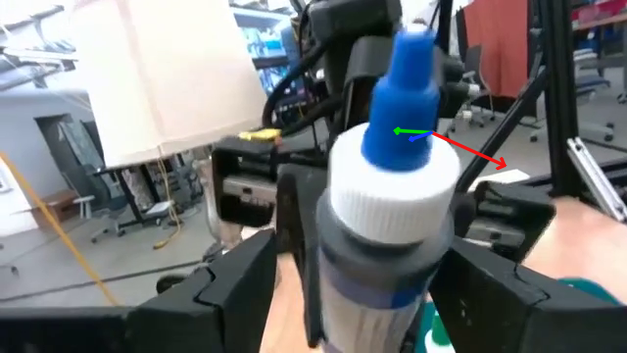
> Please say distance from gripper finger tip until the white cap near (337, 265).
3.7cm
